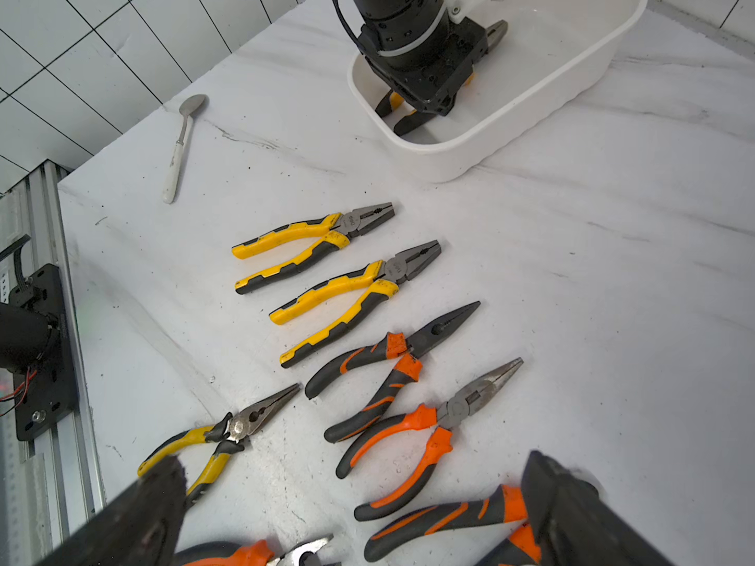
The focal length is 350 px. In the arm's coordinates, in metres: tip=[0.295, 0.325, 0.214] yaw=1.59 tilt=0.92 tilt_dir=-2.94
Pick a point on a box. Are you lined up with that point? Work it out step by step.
Box: pixel (575, 73)
Spot straight below the gripper: (415, 461)
Gap right in the picture ≈ 0.159 m
Gap up in the picture ≈ 0.286 m
Picture right, in the arm's axes = (cos(yaw), sin(yaw)) = (cos(1.59), sin(1.59)) = (-0.019, 1.000)
Picture up, in the arm's axes = (-sin(yaw), cos(yaw)) = (-1.000, -0.019)
Move = gap right × picture right + gap up × picture up = 0.159 × (-0.019, 1.000) + 0.286 × (-1.000, -0.019) = (-0.289, 0.154) m
New position = tip + move = (0.295, 0.325) + (-0.289, 0.154) = (0.006, 0.479) m
Length of the move = √((-0.289)² + 0.154²) = 0.327 m
Lined up (within 0.02 m)? 0.327 ≥ 0.02, so no
